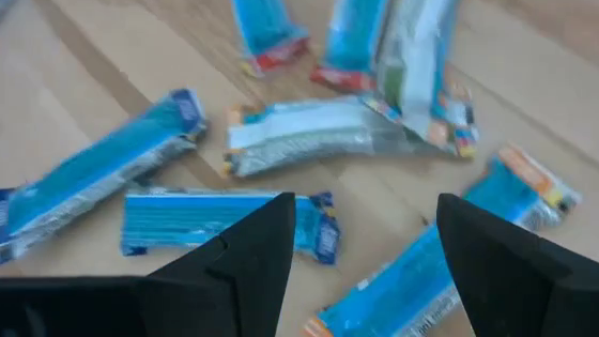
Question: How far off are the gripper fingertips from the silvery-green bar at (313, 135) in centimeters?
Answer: 7.4

